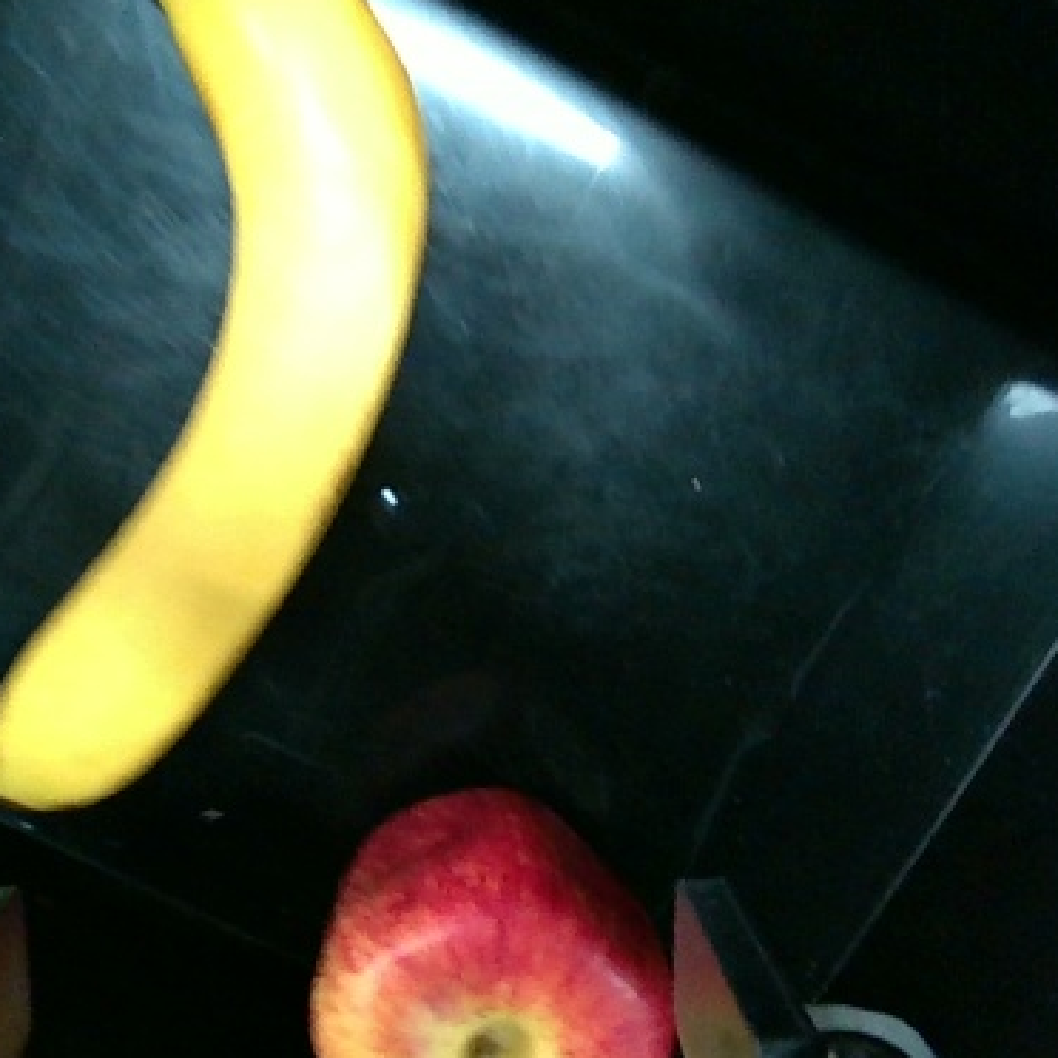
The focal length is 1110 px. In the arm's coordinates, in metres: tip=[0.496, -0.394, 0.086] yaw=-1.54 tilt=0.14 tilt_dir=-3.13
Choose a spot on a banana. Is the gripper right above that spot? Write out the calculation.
Banana: pixel (300, 81)
Going straight down, the gripper lands at: (381, 680)
Gap right in the picture ~ -0.009 m
Gap up in the picture ~ 0.125 m
Picture right, in the arm's axes = (cos(yaw), sin(yaw)) = (cos(-1.54), sin(-1.54)) = (0.031, -1.000)
Picture up, in the arm's axes = (-sin(yaw), cos(yaw)) = (1.000, 0.031)
Move = gap right * picture right + gap up * picture up = -0.009 * (0.031, -1.000) + 0.125 * (1.000, 0.031) = (0.125, 0.013) m
New position = tip + move = (0.496, -0.394) + (0.125, 0.013) = (0.621, -0.381) m
Length of the move = sqrt(0.125**2 + 0.013**2) = 0.126 m
Lined up (within 0.02 m)? 0.126 >= 0.02, so no
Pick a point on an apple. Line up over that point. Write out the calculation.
Apple: pixel (490, 991)
Going straight down, the gripper lands at: (381, 680)
Gap right in the picture ~ 0.021 m
Gap up in the picture ~ -0.035 m
Picture right, in the arm's axes = (cos(yaw), sin(yaw)) = (cos(-1.54), sin(-1.54)) = (0.031, -1.000)
Picture up, in the arm's axes = (-sin(yaw), cos(yaw)) = (1.000, 0.031)
Move = gap right * picture right + gap up * picture up = 0.021 * (0.031, -1.000) + (-0.035) * (1.000, 0.031) = (-0.034, -0.022) m
New position = tip + move = (0.496, -0.394) + (-0.034, -0.022) = (0.462, -0.416) m
Length of the move = sqrt((-0.034)**2 + (-0.022)**2) = 0.040 m
Lined up already (within 0.02 m)? 0.040 >= 0.02, so no
